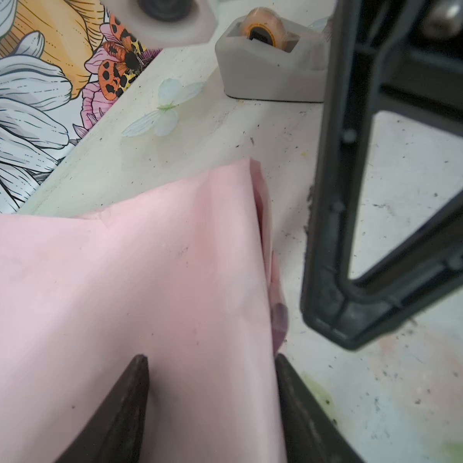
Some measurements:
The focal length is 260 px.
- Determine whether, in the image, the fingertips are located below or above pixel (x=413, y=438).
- In the image, the fingertips are above pixel (x=413, y=438).
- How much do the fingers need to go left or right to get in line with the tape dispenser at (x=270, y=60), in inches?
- 2.2in right or so.
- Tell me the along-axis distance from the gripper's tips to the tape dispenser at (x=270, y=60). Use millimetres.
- 201mm in the pointing direction.
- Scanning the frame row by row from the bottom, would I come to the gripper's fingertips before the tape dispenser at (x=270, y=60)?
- Yes.
